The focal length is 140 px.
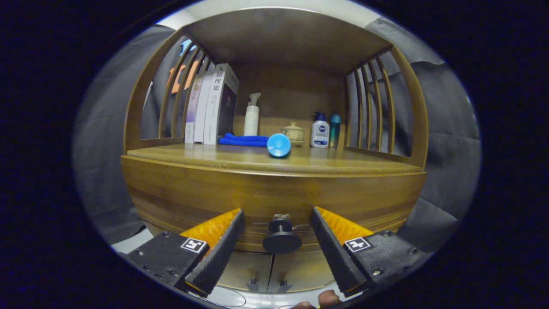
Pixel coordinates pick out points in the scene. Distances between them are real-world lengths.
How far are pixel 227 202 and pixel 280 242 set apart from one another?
70 millimetres

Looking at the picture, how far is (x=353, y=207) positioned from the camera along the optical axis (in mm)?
136

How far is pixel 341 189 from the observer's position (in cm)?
13.1

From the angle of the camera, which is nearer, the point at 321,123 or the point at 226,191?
the point at 226,191

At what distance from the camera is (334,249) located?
6.6cm

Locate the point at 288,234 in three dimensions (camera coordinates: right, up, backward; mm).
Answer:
(9, -73, -96)

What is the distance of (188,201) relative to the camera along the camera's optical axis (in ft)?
0.419

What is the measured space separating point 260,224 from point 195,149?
163 millimetres

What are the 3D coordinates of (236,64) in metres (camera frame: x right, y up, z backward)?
(-0.166, 0.421, -0.406)

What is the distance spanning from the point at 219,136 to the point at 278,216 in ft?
0.966

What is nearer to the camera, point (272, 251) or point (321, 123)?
point (272, 251)

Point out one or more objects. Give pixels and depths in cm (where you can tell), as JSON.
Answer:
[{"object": "blue cloth", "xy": [242, 140], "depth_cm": 32.9}, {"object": "counter", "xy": [240, 156]}, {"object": "drawer", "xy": [274, 199], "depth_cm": 13.0}]

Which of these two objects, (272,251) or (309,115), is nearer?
(272,251)

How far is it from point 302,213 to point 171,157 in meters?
0.167

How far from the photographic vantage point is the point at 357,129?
1.349 ft

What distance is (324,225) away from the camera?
100mm

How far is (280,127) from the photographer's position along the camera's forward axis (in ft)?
1.551

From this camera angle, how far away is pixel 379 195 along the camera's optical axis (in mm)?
136
